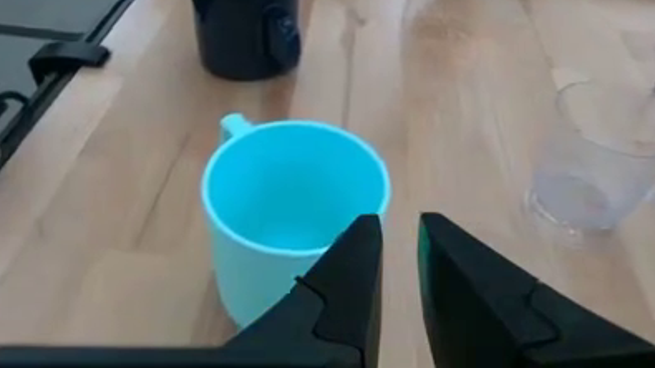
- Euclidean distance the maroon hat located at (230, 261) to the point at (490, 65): Not in the image.
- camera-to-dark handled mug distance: 0.393 m.
